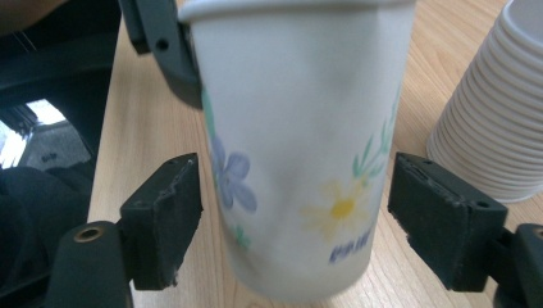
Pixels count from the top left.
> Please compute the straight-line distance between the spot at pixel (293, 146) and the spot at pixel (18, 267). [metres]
~0.250 m
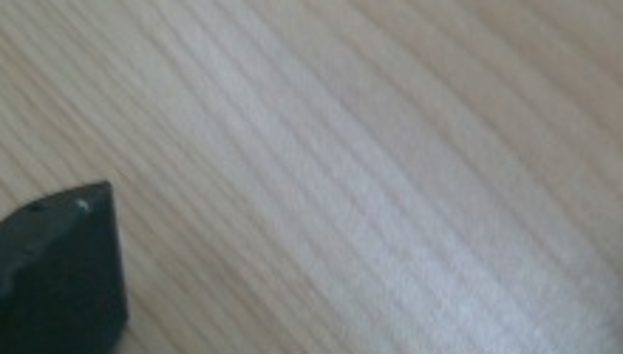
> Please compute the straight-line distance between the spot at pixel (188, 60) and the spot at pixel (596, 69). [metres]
~0.081 m
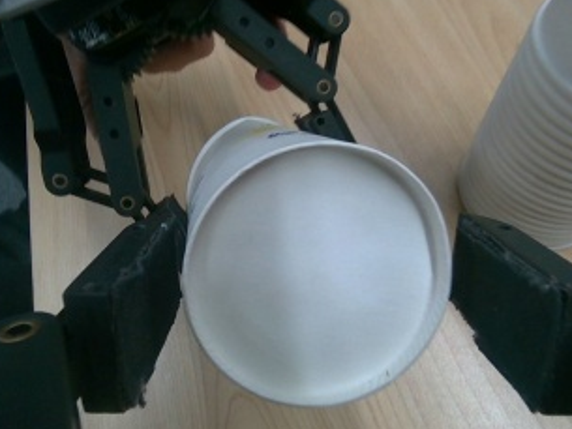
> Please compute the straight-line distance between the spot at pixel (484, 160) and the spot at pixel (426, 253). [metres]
~0.130 m
